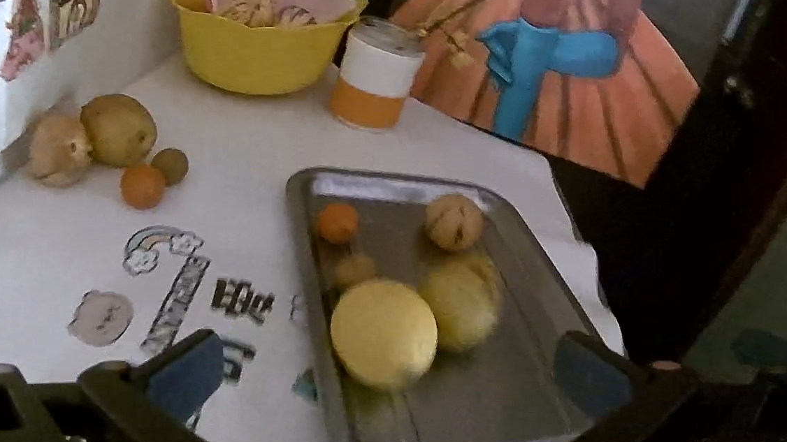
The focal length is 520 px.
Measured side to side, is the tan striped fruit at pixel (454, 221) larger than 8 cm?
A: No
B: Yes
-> A
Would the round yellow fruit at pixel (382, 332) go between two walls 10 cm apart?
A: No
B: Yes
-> B
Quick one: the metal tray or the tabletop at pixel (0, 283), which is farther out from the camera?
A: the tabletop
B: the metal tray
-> B
